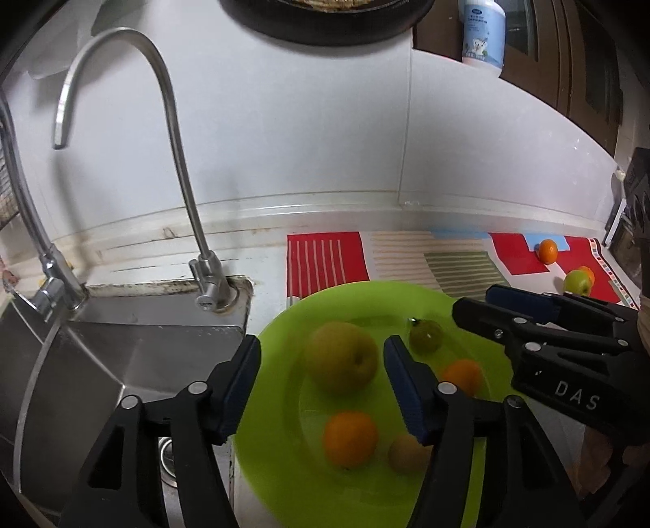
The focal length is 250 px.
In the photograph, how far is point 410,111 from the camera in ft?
0.739

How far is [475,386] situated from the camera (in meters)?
0.137

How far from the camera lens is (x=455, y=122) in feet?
0.757

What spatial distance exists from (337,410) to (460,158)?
319 mm

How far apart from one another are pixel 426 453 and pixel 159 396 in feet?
1.427

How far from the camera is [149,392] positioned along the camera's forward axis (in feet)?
1.108

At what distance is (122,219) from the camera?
0.898 feet

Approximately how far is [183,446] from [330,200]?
0.287 meters

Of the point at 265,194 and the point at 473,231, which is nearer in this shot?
the point at 265,194

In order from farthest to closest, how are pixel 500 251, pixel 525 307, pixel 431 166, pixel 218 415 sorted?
1. pixel 500 251
2. pixel 431 166
3. pixel 525 307
4. pixel 218 415

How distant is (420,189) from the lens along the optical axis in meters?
0.295

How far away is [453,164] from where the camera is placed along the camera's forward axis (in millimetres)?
270

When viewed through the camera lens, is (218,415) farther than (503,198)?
No

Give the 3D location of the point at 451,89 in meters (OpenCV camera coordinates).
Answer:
(0.152, -0.218, 0.202)

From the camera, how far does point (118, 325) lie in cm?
23.0

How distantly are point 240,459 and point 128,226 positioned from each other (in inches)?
13.28

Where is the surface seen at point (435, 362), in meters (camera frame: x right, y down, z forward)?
(0.092, 0.070, 0.179)

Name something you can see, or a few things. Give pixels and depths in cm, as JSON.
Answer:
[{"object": "green plate", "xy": [384, 302], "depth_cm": 21.6}, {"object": "sink", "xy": [134, 358], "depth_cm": 26.5}, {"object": "yellow pear", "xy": [341, 358], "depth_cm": 14.9}]
